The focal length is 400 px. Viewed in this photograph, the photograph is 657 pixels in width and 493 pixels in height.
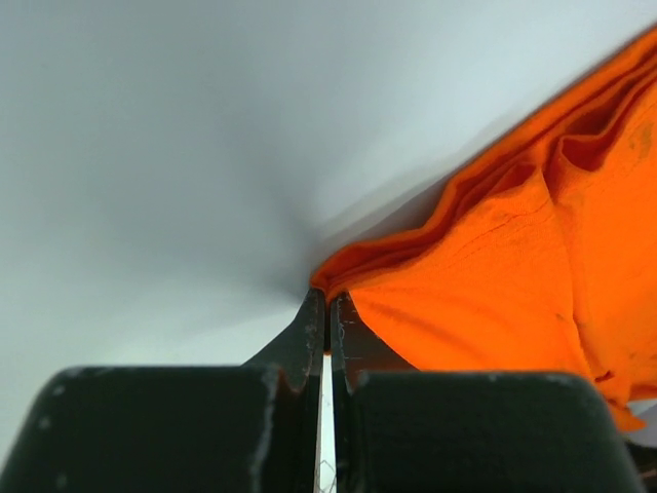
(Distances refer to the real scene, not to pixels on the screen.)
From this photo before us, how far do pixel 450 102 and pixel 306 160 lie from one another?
0.05 meters

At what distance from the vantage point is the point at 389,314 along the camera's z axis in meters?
0.17

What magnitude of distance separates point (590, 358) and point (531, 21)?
0.675ft

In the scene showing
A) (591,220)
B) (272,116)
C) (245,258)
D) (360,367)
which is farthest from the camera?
(591,220)

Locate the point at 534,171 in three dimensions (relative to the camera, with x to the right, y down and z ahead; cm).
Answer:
(7.7, -2.7, 14.9)

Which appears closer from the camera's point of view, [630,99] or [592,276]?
[630,99]

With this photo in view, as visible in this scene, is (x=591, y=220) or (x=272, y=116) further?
(x=591, y=220)

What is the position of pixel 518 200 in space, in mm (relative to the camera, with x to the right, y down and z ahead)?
(73, -16, 153)

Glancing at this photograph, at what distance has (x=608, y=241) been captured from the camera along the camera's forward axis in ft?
0.61

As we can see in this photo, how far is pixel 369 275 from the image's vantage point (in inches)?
6.03

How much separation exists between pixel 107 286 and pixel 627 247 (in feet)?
0.74

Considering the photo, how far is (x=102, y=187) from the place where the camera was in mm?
105

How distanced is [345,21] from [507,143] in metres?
0.08

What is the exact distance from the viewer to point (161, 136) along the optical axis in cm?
10.2

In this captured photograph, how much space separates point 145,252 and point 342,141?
6.9cm

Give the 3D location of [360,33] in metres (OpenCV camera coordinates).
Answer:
(0.009, -0.054, 0.104)

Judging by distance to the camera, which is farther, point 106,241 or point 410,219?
point 410,219

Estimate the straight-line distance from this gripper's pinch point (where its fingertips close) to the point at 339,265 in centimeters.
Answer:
1.2

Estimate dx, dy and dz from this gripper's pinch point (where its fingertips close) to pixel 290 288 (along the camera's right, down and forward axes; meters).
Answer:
(-0.013, 0.000, 0.005)

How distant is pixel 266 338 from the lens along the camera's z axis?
16.9cm

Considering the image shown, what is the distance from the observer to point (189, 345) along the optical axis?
15.4cm

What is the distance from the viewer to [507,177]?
150 mm

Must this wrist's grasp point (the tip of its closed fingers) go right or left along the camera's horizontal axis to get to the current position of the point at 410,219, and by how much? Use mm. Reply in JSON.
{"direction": "right", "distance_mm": 34}

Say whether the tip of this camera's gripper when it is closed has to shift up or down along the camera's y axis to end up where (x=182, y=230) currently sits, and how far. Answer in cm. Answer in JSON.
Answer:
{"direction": "up", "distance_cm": 2.1}

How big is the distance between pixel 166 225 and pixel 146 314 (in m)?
0.04

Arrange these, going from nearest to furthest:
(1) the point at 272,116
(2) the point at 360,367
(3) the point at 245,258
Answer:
1. (2) the point at 360,367
2. (1) the point at 272,116
3. (3) the point at 245,258

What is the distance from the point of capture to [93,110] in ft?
0.31
